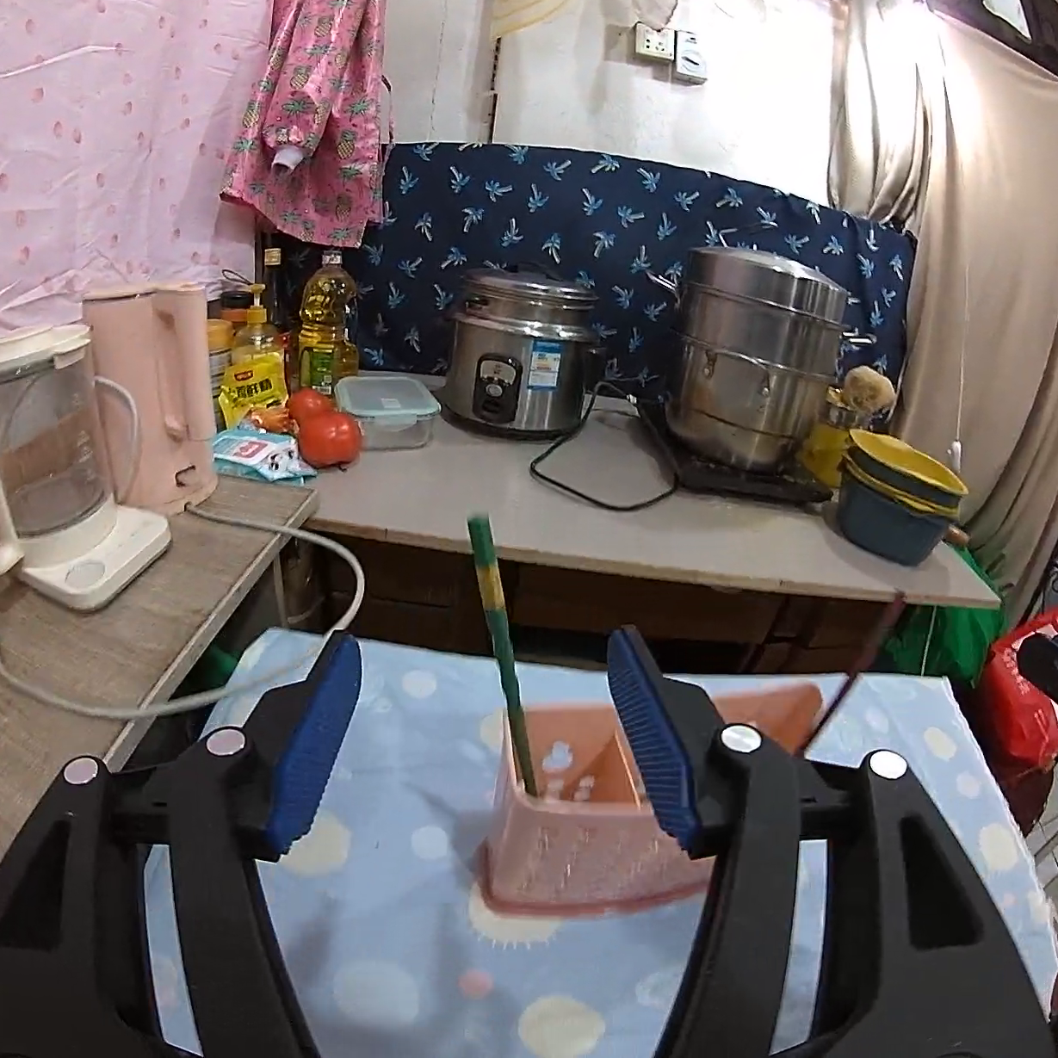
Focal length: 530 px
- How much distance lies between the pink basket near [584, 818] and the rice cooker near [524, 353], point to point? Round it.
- 69 centimetres
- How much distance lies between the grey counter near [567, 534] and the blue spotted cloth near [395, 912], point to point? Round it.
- 45 centimetres
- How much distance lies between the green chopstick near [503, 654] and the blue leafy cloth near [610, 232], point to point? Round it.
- 96 centimetres
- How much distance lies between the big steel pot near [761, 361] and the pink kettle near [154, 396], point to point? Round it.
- 75 centimetres
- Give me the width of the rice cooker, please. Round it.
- 25 centimetres
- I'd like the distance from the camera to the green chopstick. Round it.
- 22 centimetres
